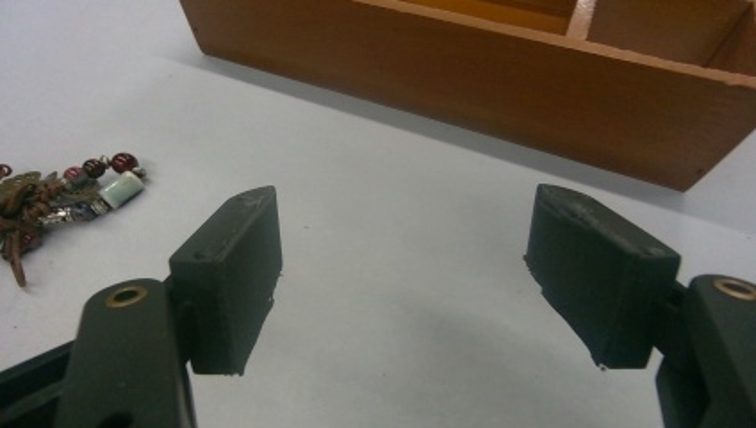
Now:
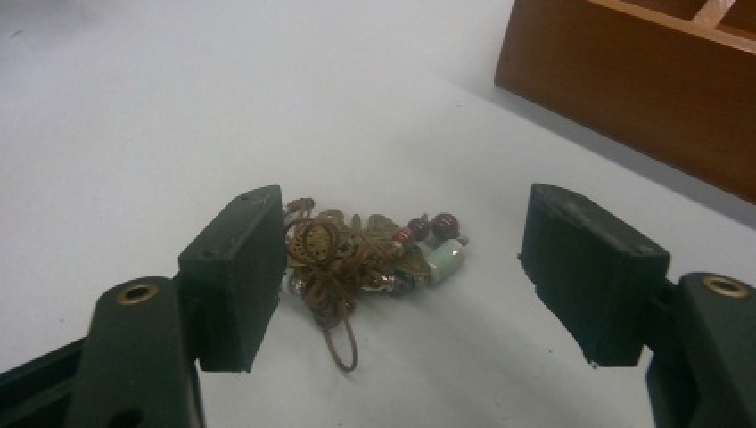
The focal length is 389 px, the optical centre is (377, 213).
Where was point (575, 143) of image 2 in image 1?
[261, 87]
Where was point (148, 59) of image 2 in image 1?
out of view
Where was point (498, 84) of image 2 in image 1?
[207, 53]
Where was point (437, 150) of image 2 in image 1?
[144, 112]
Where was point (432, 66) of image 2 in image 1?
[155, 48]
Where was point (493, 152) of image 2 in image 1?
[192, 105]
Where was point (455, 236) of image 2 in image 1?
[130, 169]
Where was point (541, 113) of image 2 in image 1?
[239, 69]
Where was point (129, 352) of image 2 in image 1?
on the gripper
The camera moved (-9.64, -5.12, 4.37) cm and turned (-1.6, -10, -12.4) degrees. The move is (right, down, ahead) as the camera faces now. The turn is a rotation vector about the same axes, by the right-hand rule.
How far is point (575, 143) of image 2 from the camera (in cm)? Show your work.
Match in image 1: (261, 87)
Lens distortion: small
With the camera's turn undone = (261, 87) rotated by (1.6, 10, 12.4) degrees = (361, 64)
Shift in x = 361 - 575 = -214 px
Pixels from centre = 361 - 377 = -16 px
Depth = (focal length * move right - pixels from centre * move ahead) / shift = (389 * (-9.64) - (-16) * 4.37) / (-214) = (-3749.96 - (-69.92)) / (-214) = -3680.04 / (-214) = 17.2 cm
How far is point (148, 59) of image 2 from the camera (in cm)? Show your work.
Match in image 1: out of view, so can't triangulate
Estimated depth: about 21.8 cm
